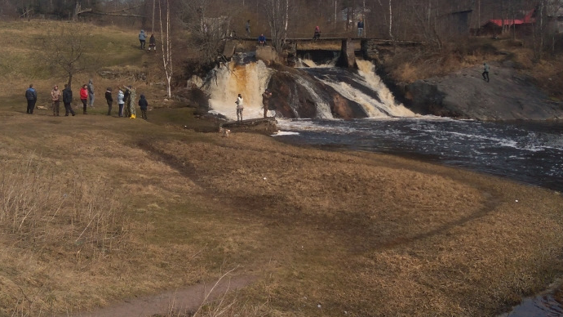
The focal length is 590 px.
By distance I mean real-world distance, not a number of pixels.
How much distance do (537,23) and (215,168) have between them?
130 ft

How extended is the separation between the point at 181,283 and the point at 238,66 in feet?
96.2

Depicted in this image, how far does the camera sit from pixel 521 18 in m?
55.9

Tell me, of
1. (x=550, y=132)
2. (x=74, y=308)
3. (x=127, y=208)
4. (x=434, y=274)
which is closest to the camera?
(x=74, y=308)

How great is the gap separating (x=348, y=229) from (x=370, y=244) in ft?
3.01

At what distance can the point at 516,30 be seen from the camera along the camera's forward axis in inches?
2118

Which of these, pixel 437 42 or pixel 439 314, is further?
pixel 437 42

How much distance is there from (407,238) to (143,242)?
491 cm

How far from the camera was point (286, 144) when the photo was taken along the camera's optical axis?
77.5 ft

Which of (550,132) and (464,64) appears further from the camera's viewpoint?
(464,64)

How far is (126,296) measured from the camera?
779 centimetres

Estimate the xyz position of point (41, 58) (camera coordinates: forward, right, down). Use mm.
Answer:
(38925, -15214, -6406)

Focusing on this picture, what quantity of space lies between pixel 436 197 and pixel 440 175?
3626 millimetres

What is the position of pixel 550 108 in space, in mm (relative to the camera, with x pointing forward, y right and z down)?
(37509, 17839, -3321)

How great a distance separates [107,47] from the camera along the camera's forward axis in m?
43.4

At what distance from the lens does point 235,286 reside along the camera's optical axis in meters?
8.55

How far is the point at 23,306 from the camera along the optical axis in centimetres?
675

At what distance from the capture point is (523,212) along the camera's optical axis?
13597 mm

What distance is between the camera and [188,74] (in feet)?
124

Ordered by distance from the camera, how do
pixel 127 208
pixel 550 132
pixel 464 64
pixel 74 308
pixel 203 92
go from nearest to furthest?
pixel 74 308 < pixel 127 208 < pixel 550 132 < pixel 203 92 < pixel 464 64

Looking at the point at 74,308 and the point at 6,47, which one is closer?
the point at 74,308

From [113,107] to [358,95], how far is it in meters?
15.3

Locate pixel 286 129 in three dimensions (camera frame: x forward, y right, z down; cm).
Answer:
(2935, 29, -145)
